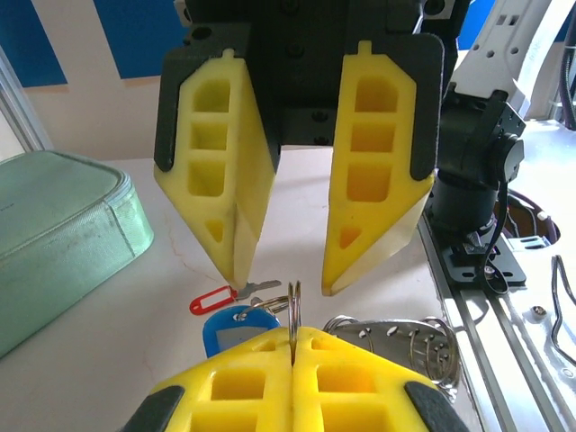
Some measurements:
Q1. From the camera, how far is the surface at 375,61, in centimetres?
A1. The surface at 375,61 sits about 9.3 cm away.

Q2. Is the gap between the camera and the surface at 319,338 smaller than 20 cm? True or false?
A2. true

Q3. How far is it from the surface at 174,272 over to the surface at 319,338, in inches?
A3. Roughly 13.4 in.

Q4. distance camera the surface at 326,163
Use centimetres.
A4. Approximately 56.7 cm.

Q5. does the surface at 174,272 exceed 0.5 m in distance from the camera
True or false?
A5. false

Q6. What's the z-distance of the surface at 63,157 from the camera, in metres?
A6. 0.464 m, roughly.

